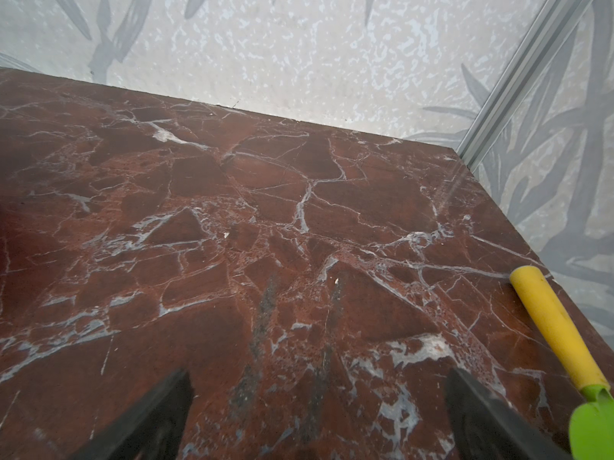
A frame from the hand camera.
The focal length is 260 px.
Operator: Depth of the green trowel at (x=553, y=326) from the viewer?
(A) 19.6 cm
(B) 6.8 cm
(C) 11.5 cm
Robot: (A) 19.6 cm
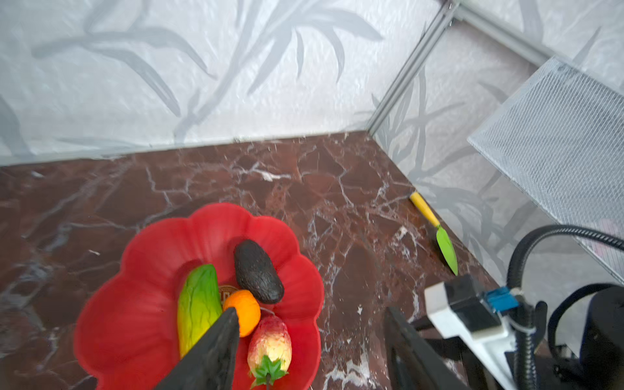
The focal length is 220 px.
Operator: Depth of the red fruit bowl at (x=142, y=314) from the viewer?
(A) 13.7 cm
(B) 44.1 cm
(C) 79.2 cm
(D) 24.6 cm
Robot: (D) 24.6 cm
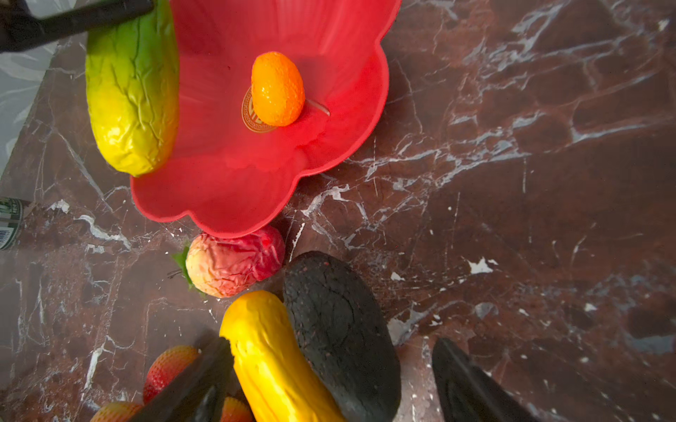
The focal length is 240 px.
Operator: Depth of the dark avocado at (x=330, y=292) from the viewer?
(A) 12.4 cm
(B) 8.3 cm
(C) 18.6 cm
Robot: (A) 12.4 cm
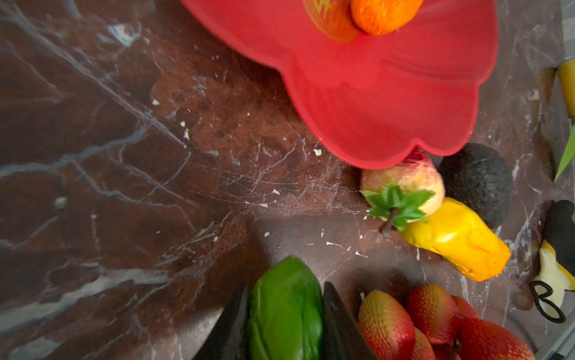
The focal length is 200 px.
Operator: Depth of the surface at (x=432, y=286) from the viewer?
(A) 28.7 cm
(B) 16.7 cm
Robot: (B) 16.7 cm
